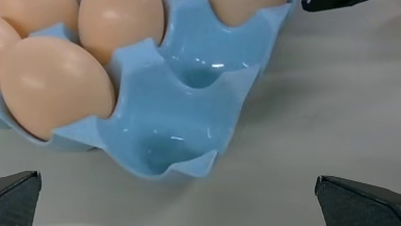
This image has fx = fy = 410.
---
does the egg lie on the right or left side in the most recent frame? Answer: left
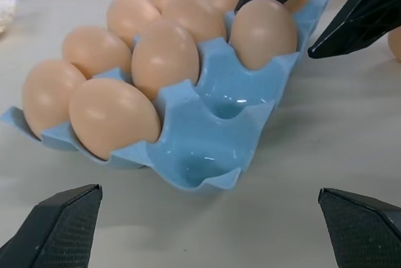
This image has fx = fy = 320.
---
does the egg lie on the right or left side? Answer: left
